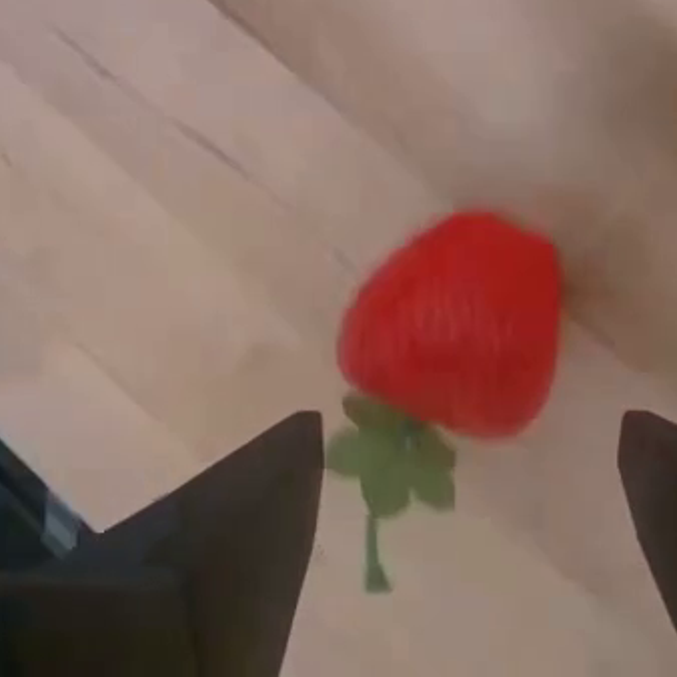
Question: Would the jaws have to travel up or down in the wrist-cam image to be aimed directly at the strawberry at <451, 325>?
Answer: Up from the camera's view.

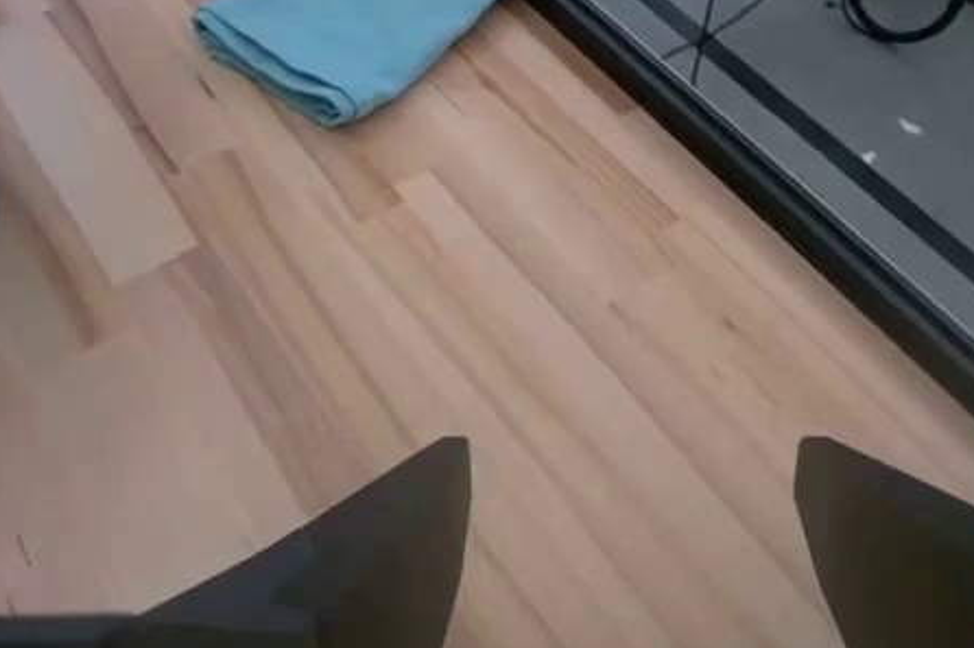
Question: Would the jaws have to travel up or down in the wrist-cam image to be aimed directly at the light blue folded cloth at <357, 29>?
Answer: Up from the camera's view.

